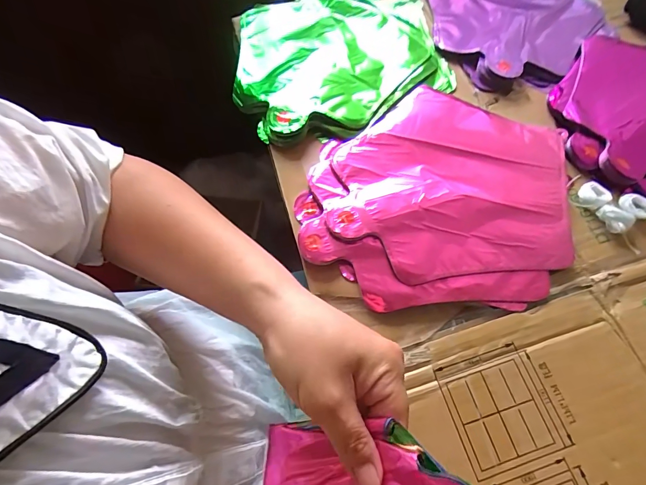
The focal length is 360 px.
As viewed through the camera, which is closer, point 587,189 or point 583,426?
point 583,426

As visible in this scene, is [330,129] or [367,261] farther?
[330,129]

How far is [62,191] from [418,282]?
0.885 feet

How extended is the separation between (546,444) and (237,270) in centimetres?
26.6

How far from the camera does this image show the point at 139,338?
24.0 cm

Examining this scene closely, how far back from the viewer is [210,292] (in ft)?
0.837

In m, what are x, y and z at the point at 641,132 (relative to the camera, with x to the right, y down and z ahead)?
(0.356, -0.122, 0.385)

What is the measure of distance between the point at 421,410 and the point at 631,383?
0.174m

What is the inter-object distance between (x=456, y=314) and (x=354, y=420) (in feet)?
0.524

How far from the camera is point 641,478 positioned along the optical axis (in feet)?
0.824

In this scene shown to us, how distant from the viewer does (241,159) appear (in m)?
1.136

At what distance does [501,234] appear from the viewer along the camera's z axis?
0.332 metres

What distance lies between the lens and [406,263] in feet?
1.051

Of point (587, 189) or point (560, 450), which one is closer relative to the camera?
point (560, 450)

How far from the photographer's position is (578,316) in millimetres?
304

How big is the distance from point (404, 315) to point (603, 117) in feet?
1.091

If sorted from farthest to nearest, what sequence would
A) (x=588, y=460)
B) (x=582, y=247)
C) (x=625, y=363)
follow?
(x=582, y=247)
(x=625, y=363)
(x=588, y=460)

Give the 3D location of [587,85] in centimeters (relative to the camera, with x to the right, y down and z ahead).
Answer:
(31.8, -18.8, 41.9)

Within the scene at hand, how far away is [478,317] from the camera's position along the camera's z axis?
1.021 ft

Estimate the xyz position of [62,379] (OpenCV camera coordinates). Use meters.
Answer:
(-0.125, 0.067, 0.179)

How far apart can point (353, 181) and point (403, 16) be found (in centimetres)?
30.5

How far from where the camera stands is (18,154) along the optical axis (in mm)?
221

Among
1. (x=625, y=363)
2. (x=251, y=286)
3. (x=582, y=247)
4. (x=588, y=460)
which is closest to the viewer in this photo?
(x=251, y=286)
